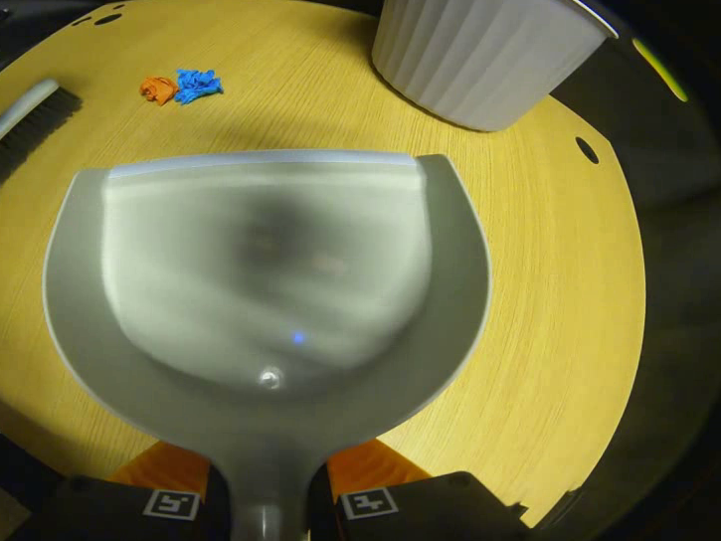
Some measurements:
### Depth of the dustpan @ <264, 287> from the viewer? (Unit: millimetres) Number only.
154

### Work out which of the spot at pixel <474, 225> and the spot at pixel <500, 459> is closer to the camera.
spot at pixel <474, 225>

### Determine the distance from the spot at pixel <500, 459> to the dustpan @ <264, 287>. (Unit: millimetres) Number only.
258

